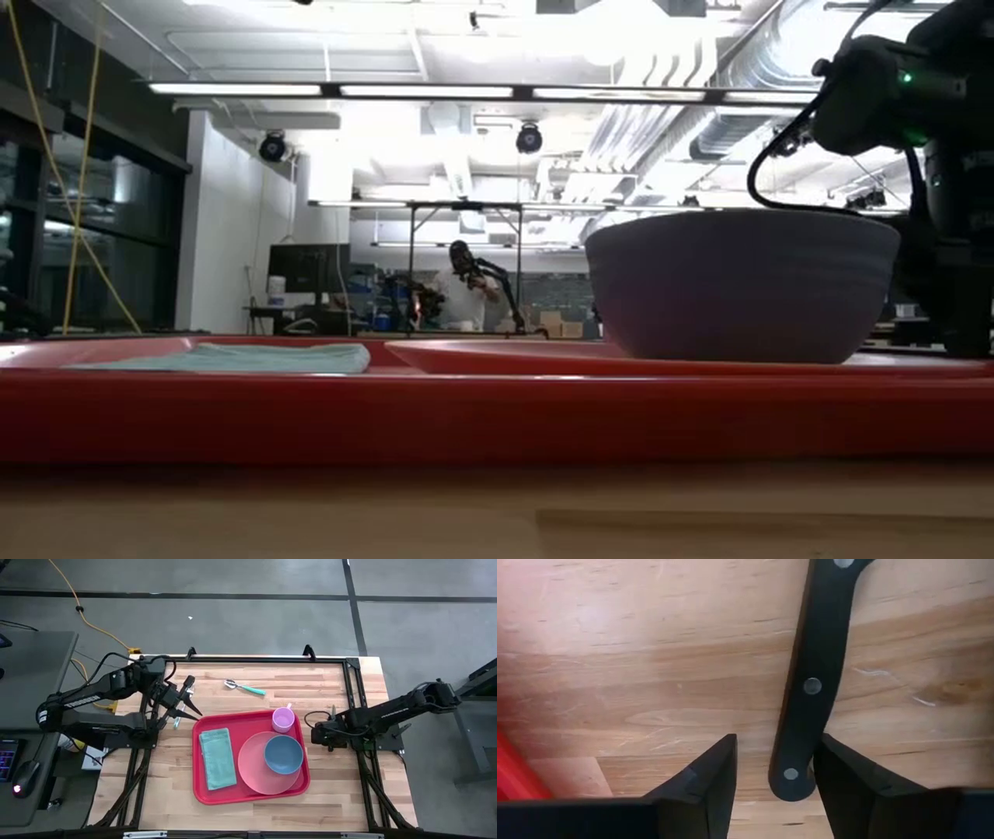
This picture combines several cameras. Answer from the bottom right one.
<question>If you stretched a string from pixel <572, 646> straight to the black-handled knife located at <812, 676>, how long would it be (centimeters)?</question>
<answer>8.3 centimeters</answer>
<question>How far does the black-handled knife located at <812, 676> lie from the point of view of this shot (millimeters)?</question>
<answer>85 millimeters</answer>
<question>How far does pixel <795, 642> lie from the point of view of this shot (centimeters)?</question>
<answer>8.5 centimeters</answer>
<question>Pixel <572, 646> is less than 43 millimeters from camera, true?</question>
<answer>no</answer>
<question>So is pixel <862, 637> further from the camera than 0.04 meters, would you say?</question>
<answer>yes</answer>
